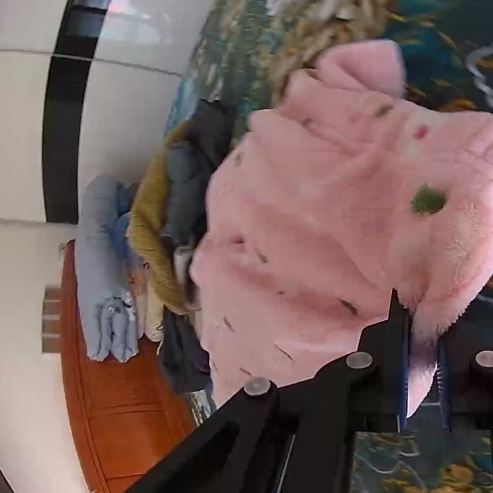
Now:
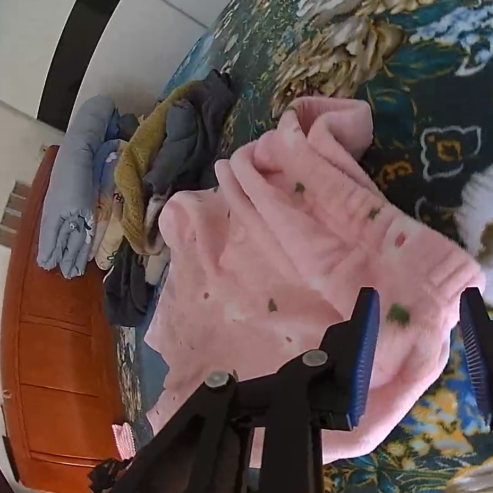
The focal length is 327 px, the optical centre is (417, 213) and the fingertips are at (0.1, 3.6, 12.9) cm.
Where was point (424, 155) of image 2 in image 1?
[482, 83]
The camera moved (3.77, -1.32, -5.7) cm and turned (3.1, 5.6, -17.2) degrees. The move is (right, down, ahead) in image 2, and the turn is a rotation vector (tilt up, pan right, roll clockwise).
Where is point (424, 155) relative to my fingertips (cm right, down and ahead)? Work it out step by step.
Same point in image 1: (482, 83)
Lens distortion: too large to triangulate
Estimated depth: about 25.8 cm
Right of the camera = (x - centre x) * depth / focal length = (424 - 417) * 25.8 / 327 = 0.6 cm
Down from the camera = (y - centre y) * depth / focal length = (155 - 213) * 25.8 / 327 = -4.6 cm
From the fingertips = (right, down, depth) - fingertips = (0.6, -4.6, 25.8) - (0.1, 3.6, 12.9) = (0.5, -8.2, 12.9) cm
Would the fingertips close on that exact spot? no
